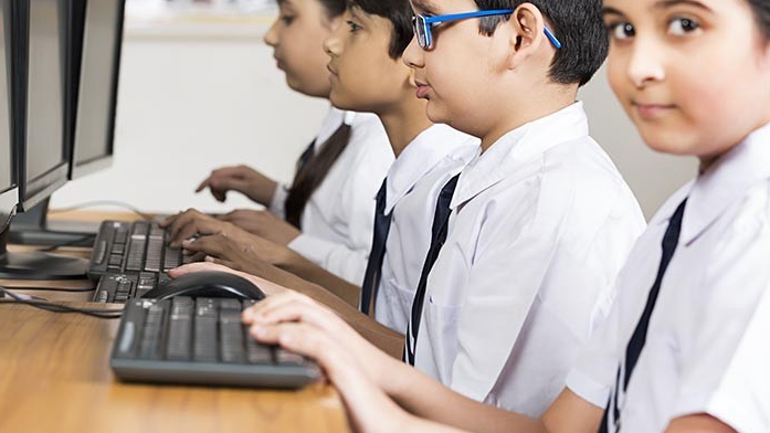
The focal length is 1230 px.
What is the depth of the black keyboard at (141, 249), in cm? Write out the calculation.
Endpoints: (89, 262), (183, 254)
Real size ≈ 15.1 cm
Apparent size = √((183 − 89)² + (262 − 254)²) = 94 px
Distance from the camera = focal length × real size / apparent size = 1230 × 15.1 / 94 = 197.6 cm
